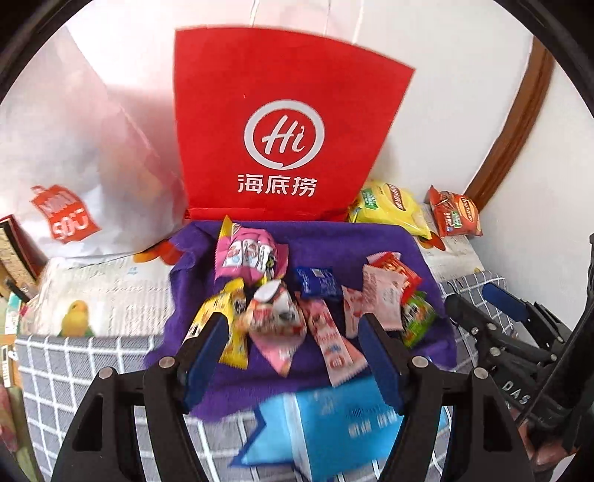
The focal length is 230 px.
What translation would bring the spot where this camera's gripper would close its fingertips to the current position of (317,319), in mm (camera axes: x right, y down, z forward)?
(25, 30, 101)

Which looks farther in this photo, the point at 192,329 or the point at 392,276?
the point at 392,276

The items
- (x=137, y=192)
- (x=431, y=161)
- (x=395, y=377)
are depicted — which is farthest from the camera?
(x=431, y=161)

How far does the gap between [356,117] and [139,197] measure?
0.254 metres

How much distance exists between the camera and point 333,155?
0.237 m

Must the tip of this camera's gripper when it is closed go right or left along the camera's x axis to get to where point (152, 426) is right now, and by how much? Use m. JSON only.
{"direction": "left", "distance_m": 0.040}

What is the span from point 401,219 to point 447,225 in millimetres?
158

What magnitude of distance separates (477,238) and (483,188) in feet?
0.503

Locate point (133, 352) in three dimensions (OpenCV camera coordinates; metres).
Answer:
(-0.174, 0.103, 0.188)

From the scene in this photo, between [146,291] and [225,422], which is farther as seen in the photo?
[146,291]

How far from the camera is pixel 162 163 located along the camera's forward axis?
0.243 m

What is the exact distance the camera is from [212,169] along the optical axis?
0.762 feet

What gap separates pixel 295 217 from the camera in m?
0.307

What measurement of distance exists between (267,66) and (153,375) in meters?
0.227

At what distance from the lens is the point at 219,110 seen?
175 mm

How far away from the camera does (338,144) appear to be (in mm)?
226

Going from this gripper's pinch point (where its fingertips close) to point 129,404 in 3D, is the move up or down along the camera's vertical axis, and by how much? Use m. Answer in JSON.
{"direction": "down", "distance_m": 0.022}

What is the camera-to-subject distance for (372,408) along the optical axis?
15.9 centimetres

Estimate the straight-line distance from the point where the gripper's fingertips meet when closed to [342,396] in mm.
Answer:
98

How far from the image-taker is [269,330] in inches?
7.55

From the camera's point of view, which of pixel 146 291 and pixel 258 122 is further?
pixel 146 291

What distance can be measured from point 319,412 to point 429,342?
0.174 metres

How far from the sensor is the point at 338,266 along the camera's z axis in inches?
12.35

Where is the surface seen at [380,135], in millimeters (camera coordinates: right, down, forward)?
(98, -138, 216)

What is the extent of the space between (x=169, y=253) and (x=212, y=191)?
0.349 ft

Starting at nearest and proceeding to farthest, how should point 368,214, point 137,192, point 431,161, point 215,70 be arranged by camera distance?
point 215,70 < point 137,192 < point 368,214 < point 431,161

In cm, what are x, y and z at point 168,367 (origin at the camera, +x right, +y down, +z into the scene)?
(-4.6, 4.0, 6.8)
